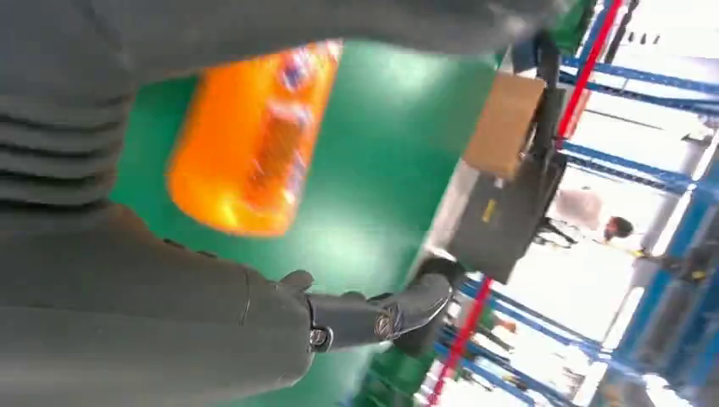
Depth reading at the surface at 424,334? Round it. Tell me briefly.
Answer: About 106 cm from the camera.
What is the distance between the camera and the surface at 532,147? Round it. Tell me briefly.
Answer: 88 cm, roughly.
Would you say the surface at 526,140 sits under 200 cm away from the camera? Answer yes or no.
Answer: Yes
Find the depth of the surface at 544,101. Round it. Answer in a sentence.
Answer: It's about 83 cm away.
